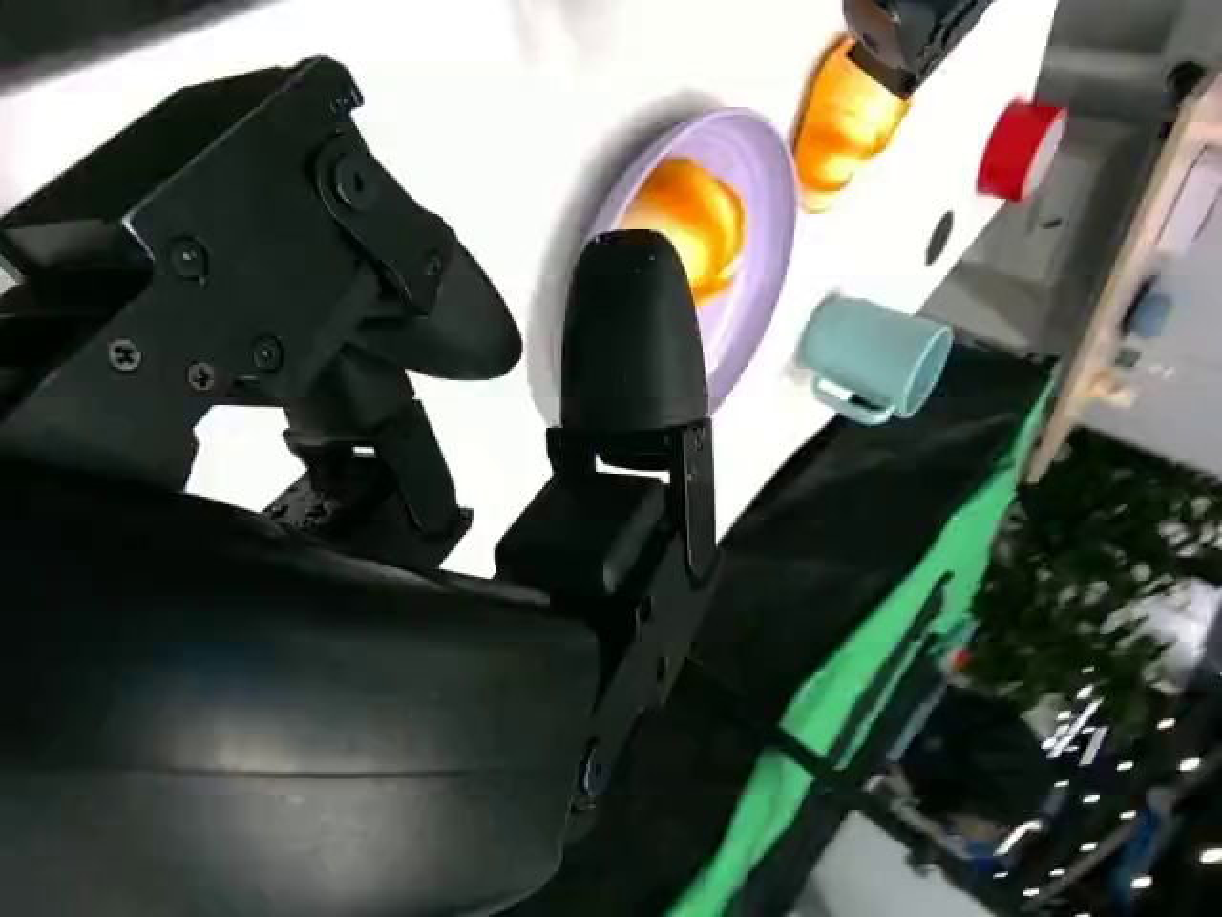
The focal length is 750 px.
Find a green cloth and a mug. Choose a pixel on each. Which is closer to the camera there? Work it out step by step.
Green cloth: pixel (816, 715), depth ≈ 88.3 cm
Mug: pixel (884, 354), depth ≈ 56.2 cm
Compare the depths: 56.2 < 88.3
Answer: mug
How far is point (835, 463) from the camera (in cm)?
105.0
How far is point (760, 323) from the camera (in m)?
0.478
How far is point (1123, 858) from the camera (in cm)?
502.1
